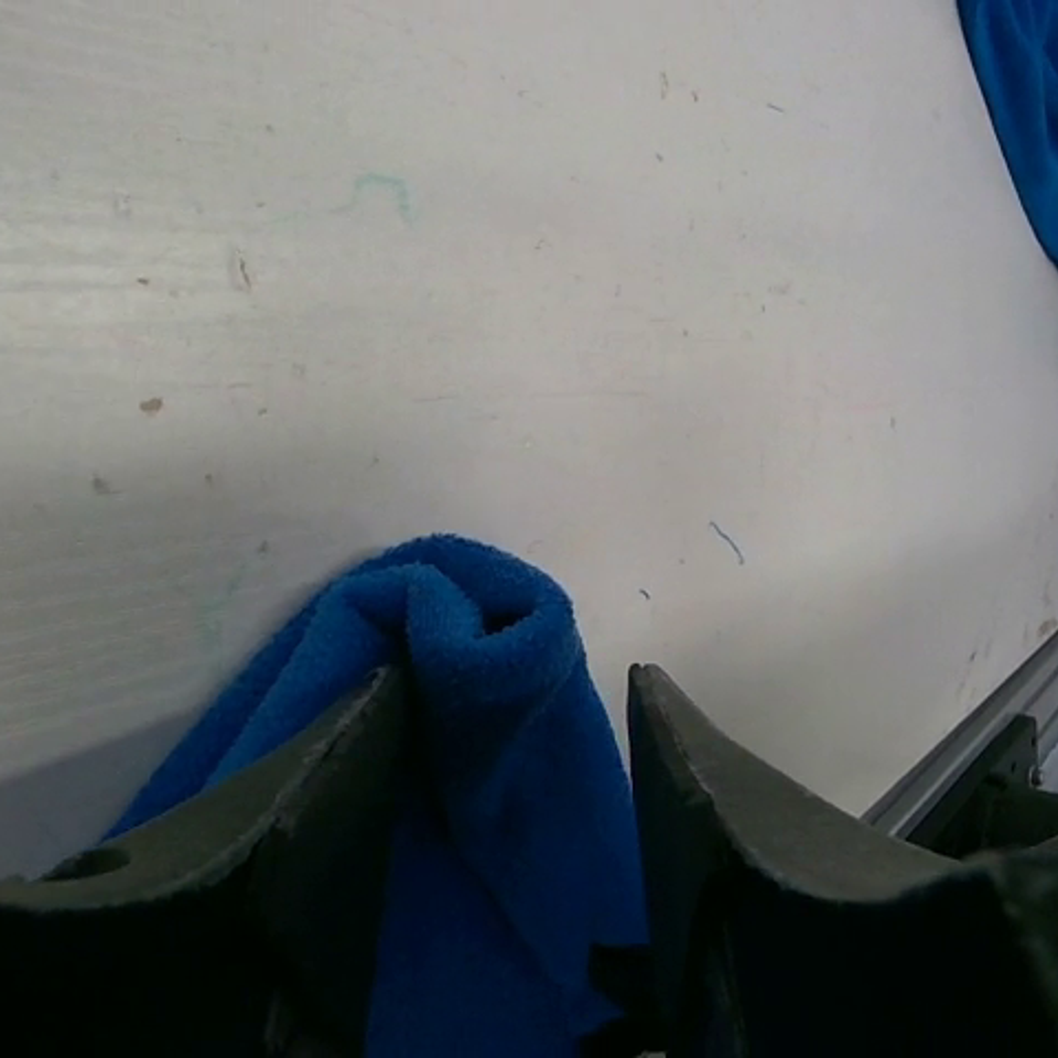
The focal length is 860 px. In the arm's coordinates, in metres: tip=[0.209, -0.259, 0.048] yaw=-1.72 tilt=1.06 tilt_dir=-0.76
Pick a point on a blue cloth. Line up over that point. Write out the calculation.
Blue cloth: at (516, 860)
Where the gripper would land: (520, 678)
Offset right in the image ≈ 0.018 m
Offset up in the image ≈ -0.044 m
Image right, in the arm's axes = (cos(yaw), sin(yaw)) = (cos(-1.72), sin(-1.72)) = (-0.149, -0.989)
Image up, in the arm's axes = (-sin(yaw), cos(yaw)) = (0.989, -0.149)
Move = offset right · image right + offset up · image up = 0.018 · (-0.149, -0.989) + (-0.044) · (0.989, -0.149) = (-0.046, -0.011) m
Target = tip + move = (0.209, -0.259) + (-0.046, -0.011) = (0.163, -0.270) m
Distance to move = √((-0.046)² + (-0.011)²) = 0.047 m
Lined up already (within 0.02 m)? 0.047 ≥ 0.02, so no
